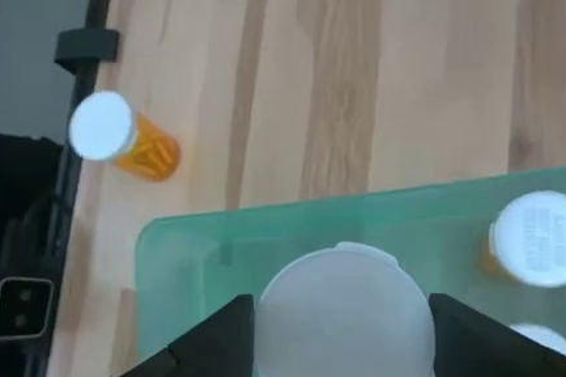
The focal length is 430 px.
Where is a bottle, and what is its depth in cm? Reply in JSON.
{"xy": [113, 135], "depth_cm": 26.1}
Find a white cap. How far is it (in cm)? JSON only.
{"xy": [543, 229], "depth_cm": 19.1}
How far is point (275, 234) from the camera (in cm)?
29.5
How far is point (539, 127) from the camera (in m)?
0.266
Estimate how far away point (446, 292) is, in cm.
26.5
